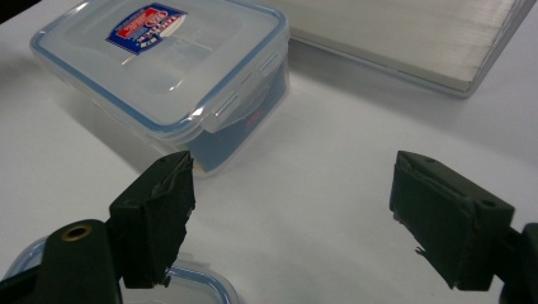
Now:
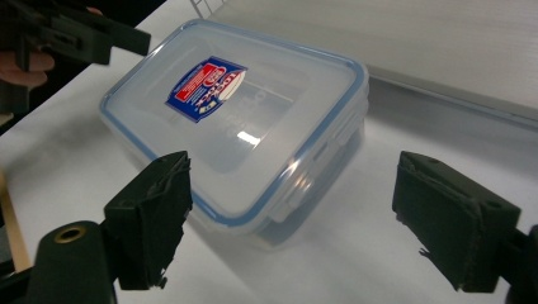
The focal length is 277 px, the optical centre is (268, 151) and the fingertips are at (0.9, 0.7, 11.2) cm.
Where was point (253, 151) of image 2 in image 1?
[186, 77]
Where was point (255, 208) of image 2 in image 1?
[187, 118]
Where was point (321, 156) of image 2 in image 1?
[247, 81]
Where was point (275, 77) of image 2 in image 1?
[211, 21]
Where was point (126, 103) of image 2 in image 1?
[62, 40]
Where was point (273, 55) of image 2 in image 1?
[211, 4]
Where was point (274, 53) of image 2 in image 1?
[212, 3]
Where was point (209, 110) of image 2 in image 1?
[150, 45]
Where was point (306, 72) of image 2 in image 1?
[238, 18]
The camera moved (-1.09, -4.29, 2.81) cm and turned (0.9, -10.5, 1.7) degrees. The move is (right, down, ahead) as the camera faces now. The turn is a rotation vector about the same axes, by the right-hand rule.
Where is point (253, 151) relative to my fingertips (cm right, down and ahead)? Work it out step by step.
Same point in image 1: (186, 77)
Lens distortion: small
With the camera's turn undone = (186, 77) rotated by (-0.9, 10.5, -1.7) degrees = (237, 86)
Disparity in y = 86 - 151 = -65 px
Pixels from centre = 86 - 151 = -65 px
Depth = (focal length * move down - pixels from centre * move ahead) / disparity = (277 * (-4.29) - (-65) * 2.81) / (-65) = (-1188.33 - (-182.65)) / (-65) = -1005.68 / (-65) = 15.5 cm
Right of the camera = (x - centre x) * depth / focal length = (253 - 268) * 15.5 / 277 = -0.8 cm
Down from the camera = (y - centre y) * depth / focal length = (151 - 151) * 15.5 / 277 = 0.0 cm
Offset = (right, down, depth) - fingertips = (-0.8, 0.0, 15.5) - (0.9, 0.7, 11.2) = (-1.7, -0.7, 4.3) cm
Between the fingers? no
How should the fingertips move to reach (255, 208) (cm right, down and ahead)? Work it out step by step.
Same point in image 1: (187, 118)
Lens distortion: small
With the camera's turn undone = (187, 118) rotated by (-0.9, 10.5, -1.7) degrees = (239, 125)
Disparity in y = 125 - 208 = -83 px
Pixels from centre = 125 - 151 = -26 px
Depth = (focal length * move down - pixels from centre * move ahead) / disparity = (277 * (-4.29) - (-26) * 2.81) / (-83) = (-1188.33 - (-73.06)) / (-83) = -1115.27 / (-83) = 13.4 cm
Right of the camera = (x - centre x) * depth / focal length = (255 - 268) * 13.4 / 277 = -0.6 cm
Down from the camera = (y - centre y) * depth / focal length = (208 - 151) * 13.4 / 277 = 2.8 cm
Offset = (right, down, depth) - fingertips = (-0.6, 2.8, 13.4) - (0.9, 0.7, 11.2) = (-1.5, 2.1, 2.2) cm
Between the fingers? no
